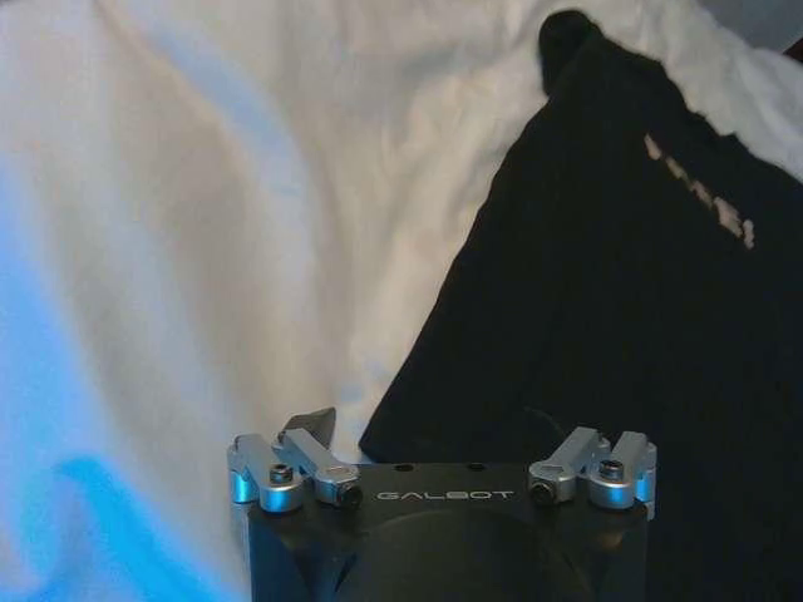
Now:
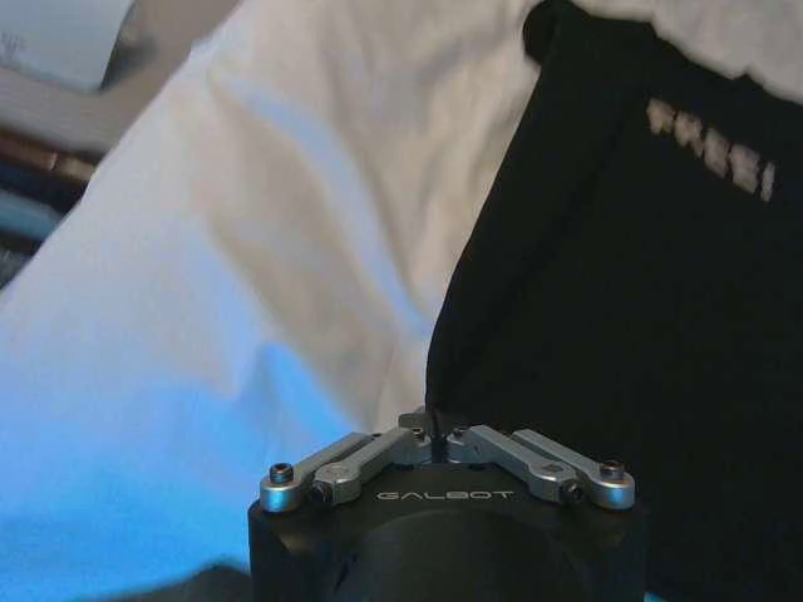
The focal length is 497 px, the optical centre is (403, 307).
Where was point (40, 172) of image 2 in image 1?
out of view
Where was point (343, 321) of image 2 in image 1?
[243, 404]
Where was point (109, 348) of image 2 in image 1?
out of view
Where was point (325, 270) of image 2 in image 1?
[229, 315]
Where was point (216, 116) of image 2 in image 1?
[94, 44]
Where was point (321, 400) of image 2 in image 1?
[180, 551]
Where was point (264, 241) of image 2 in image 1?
[131, 256]
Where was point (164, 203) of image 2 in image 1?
out of view
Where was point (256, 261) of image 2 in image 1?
[108, 289]
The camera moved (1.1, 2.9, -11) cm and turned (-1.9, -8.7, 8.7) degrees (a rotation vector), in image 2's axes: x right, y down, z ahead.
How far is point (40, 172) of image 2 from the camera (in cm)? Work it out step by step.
In image 1: out of view, so can't triangulate
Depth by eye ~ 35.5 cm
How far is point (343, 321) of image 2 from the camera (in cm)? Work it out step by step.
In image 1: (243, 404)
Lens distortion: small
Corrected for the turn = (243, 404) rotated by (1.9, 8.7, -8.7) degrees = (338, 401)
Shift in y = 401 - 321 = 80 px
Pixels from centre = 401 - 307 = 94 px
Depth = (focal length * move down - pixels from centre * move ahead) / shift = (497 * 2.9 - 94 * (-11)) / 80 = (1441.3 - (-1034)) / 80 = 2475.3 / 80 = 30.9 cm
